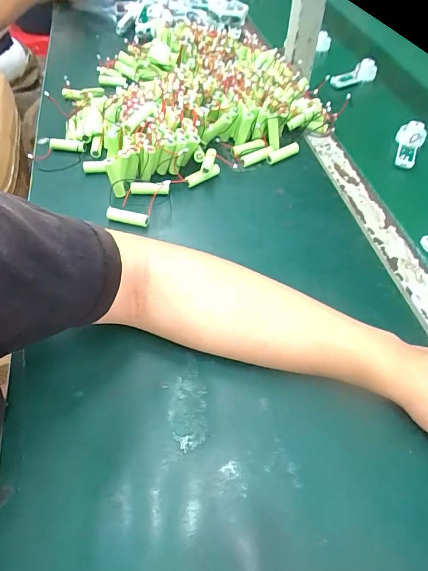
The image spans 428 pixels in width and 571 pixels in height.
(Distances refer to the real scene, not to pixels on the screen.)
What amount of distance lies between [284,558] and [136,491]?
117 millimetres

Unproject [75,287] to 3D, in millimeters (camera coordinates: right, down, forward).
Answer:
(-99, 2, 261)

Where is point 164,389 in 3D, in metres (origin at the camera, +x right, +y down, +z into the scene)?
(-0.044, 0.093, 0.326)

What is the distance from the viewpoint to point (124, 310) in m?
0.317

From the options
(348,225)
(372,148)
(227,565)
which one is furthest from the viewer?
(372,148)

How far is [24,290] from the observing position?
23.5 cm

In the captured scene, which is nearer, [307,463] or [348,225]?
[307,463]

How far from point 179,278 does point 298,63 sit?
47.3cm

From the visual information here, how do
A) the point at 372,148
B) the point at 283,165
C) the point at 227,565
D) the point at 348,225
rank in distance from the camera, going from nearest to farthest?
the point at 227,565 < the point at 348,225 < the point at 283,165 < the point at 372,148

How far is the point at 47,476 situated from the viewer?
0.945 feet

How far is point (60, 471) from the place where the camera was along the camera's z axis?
29.0 cm

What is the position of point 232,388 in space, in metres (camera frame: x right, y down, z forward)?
(0.016, 0.093, 0.328)

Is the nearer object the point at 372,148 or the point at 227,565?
the point at 227,565

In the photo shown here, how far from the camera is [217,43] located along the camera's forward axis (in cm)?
62.3

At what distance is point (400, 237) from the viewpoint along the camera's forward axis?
446 millimetres

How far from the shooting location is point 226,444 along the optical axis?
0.301 meters

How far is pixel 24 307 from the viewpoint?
24.3 cm

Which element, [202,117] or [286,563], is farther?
[202,117]

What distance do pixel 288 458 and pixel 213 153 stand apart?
378 mm

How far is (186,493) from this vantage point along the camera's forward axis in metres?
0.279

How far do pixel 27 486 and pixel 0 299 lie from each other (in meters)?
0.159

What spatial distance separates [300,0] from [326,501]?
66.1 cm

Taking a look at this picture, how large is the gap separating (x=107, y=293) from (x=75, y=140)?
339mm
